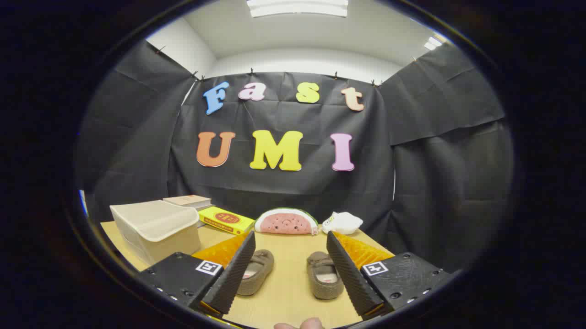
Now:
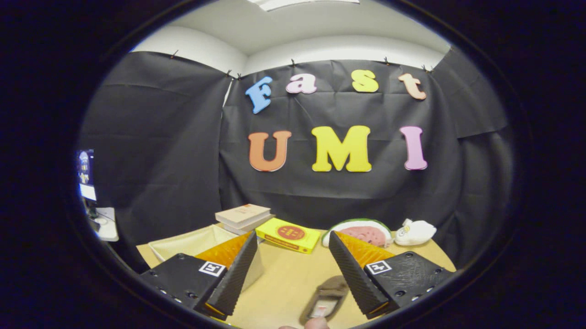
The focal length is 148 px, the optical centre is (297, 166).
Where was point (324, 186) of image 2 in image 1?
[259, 182]
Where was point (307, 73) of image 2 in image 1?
[260, 82]
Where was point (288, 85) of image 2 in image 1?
[241, 92]
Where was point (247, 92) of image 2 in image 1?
[205, 94]
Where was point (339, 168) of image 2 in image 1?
[272, 166]
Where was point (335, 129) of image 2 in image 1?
[272, 133]
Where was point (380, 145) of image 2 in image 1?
[310, 149]
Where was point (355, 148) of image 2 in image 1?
[288, 150]
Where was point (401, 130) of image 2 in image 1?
[331, 136]
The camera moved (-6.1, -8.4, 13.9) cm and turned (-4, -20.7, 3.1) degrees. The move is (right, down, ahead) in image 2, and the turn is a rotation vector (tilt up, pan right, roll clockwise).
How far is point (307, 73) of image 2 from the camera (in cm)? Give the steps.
Match in image 1: (260, 82)
Lens distortion: too large to triangulate
Depth by eye ≈ 93.1 cm
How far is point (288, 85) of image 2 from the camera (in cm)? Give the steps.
Match in image 1: (241, 92)
Lens distortion: too large to triangulate
Depth by eye ≈ 96.9 cm
